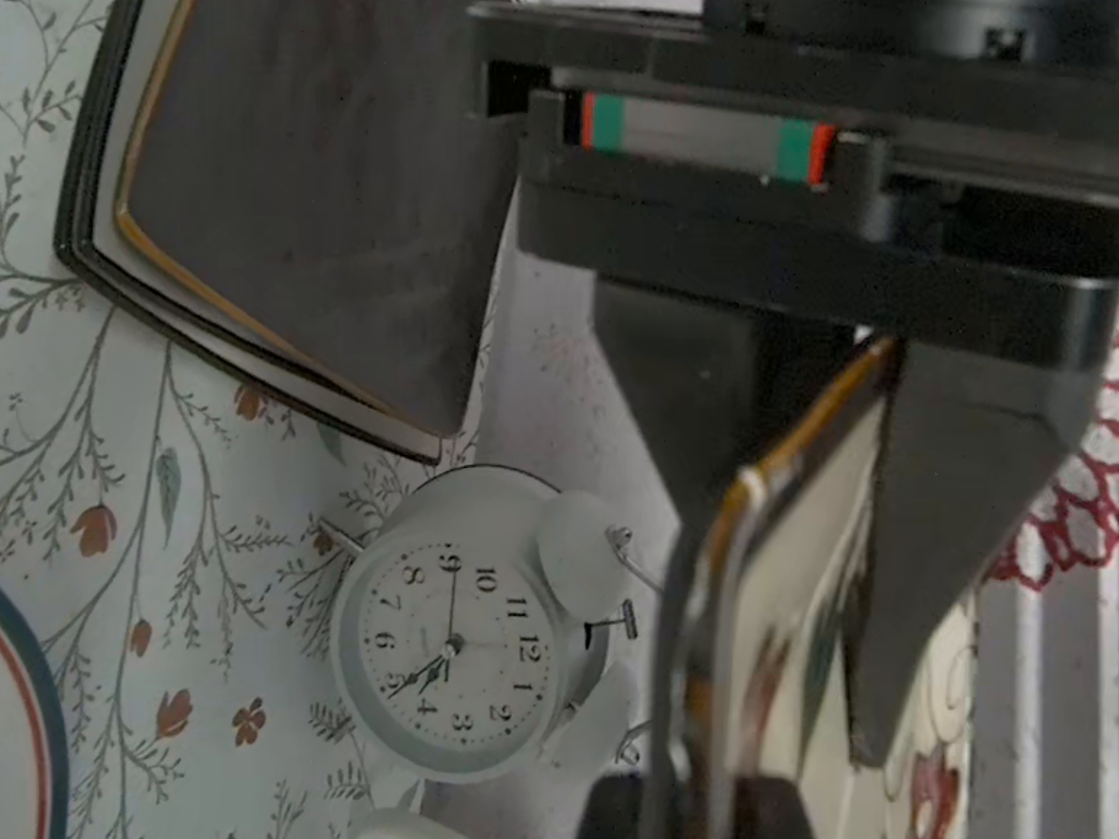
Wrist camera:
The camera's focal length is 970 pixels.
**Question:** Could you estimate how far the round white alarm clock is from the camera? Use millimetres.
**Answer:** 396 mm

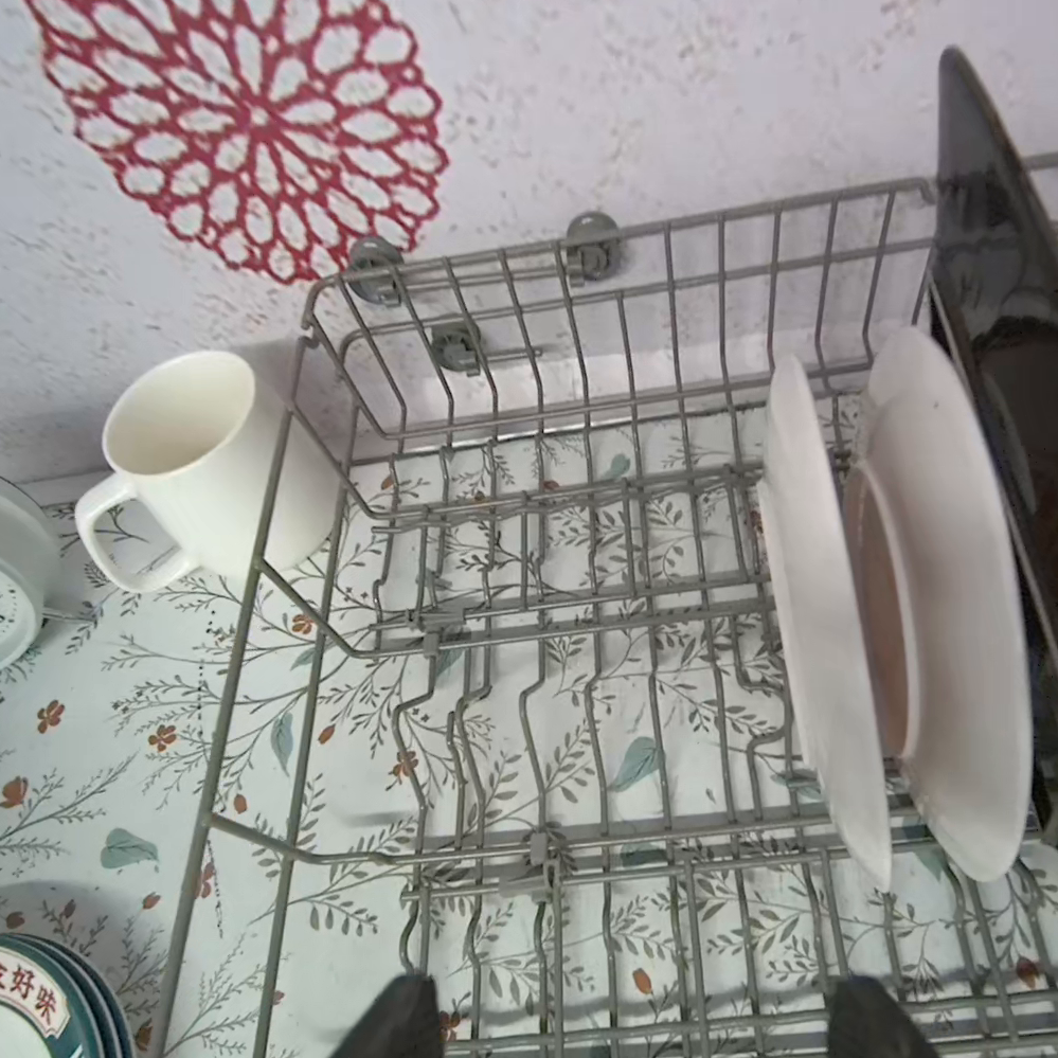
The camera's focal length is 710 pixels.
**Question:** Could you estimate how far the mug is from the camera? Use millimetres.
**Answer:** 386 mm

